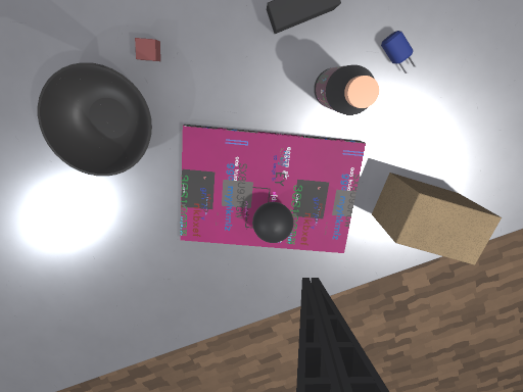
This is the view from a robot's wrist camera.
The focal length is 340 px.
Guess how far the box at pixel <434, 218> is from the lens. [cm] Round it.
41 centimeters
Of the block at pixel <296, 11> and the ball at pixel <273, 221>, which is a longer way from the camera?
the ball
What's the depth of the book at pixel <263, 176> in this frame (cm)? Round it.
48 centimeters
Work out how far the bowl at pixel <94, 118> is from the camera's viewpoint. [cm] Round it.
46 centimeters
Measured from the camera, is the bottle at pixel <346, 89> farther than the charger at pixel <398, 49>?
no
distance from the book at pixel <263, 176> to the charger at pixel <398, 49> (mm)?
231 millimeters
